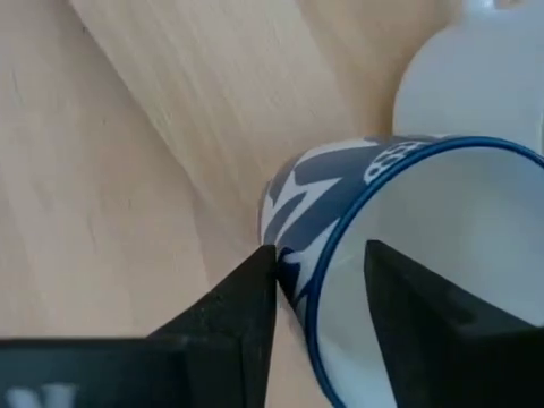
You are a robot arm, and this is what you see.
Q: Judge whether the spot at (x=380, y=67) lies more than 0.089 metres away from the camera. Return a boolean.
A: true
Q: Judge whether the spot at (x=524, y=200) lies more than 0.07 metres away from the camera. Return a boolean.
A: true
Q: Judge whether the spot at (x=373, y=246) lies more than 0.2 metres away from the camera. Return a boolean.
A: false
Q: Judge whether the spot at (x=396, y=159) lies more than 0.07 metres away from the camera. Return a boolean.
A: true
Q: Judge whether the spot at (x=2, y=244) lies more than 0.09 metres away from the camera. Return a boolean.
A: true
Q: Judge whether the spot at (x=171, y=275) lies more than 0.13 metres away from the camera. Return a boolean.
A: true
